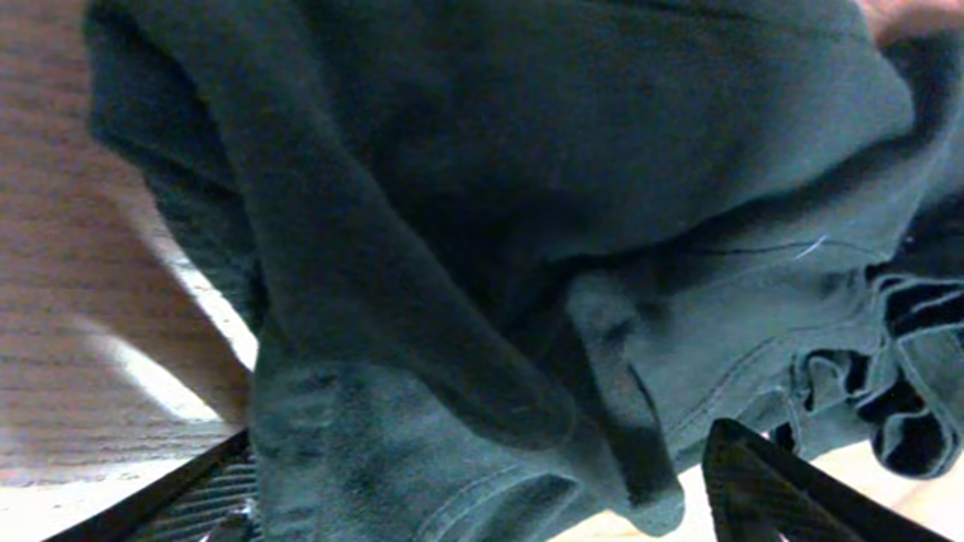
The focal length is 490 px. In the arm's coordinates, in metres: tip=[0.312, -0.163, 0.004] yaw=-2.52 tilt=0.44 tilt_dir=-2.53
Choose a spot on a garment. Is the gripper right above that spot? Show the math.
Garment: pixel (567, 225)
Spot straight below the gripper: (456, 404)
Offset right in the image ≈ 0.026 m
Offset up in the image ≈ 0.037 m
Image right, in the arm's axes = (cos(yaw), sin(yaw)) = (cos(-2.52), sin(-2.52)) = (-0.813, -0.582)
Image up, in the arm's axes = (-sin(yaw), cos(yaw)) = (0.582, -0.813)
Move = offset right × image right + offset up × image up = 0.026 × (-0.813, -0.582) + 0.037 × (0.582, -0.813) = (0.000, -0.045) m
Goal = tip + move = (0.312, -0.163) + (0.000, -0.045) = (0.312, -0.208) m
Length of the move = √(0.000² + (-0.045)²) = 0.045 m
Lined up (within 0.02 m)? 0.045 ≥ 0.02, so no
